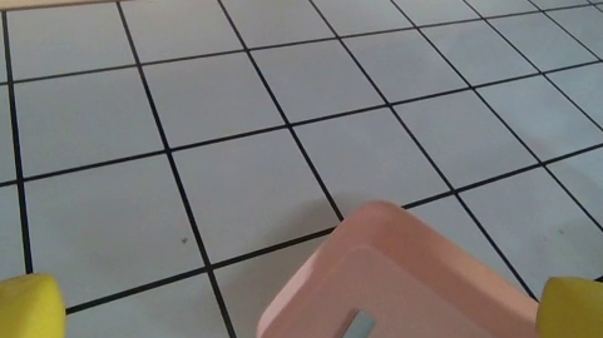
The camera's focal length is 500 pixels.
### Give the end-effector-frame move to the tray at (446, 318), all three parts.
(A) left by 9.5cm, up by 17.9cm, forward by 15.6cm
(B) right by 9.5cm, up by 17.9cm, forward by 15.6cm
(C) right by 9.5cm, down by 17.9cm, forward by 15.6cm
(D) left by 9.5cm, down by 17.9cm, forward by 15.6cm
C

